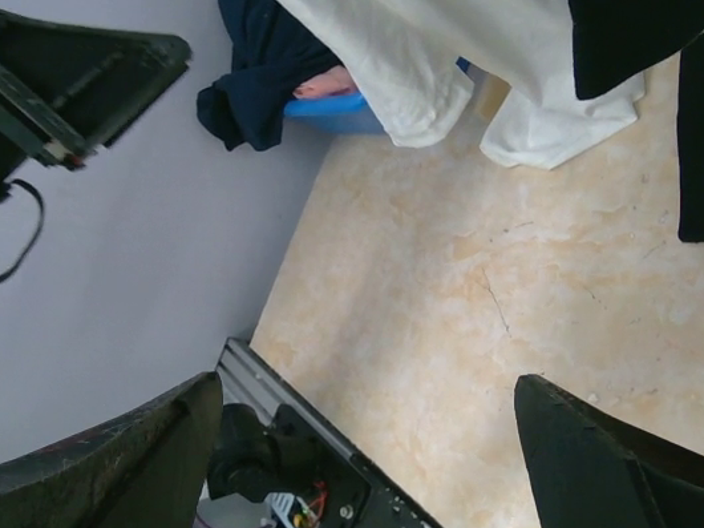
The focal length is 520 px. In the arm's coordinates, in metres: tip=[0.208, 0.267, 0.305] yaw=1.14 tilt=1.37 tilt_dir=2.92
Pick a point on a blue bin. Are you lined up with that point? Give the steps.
Blue bin: at (343, 113)
Spot straight below the gripper: (689, 469)
Offset right in the image: about -0.212 m
Offset up in the image: about 0.359 m
Image right, in the arm's axes = (cos(yaw), sin(yaw)) = (cos(1.14), sin(1.14)) = (0.418, 0.909)
Image up, in the arm's axes = (-sin(yaw), cos(yaw)) = (-0.909, 0.418)
Move = offset right * image right + offset up * image up = -0.212 * (0.418, 0.909) + 0.359 * (-0.909, 0.418) = (-0.415, -0.043) m
Goal = tip + move = (0.208, 0.267) + (-0.415, -0.043) = (-0.207, 0.224) m
Length of the move = sqrt((-0.415)^2 + (-0.043)^2) = 0.417 m
Lined up (within 0.02 m)? 0.417 >= 0.02, so no
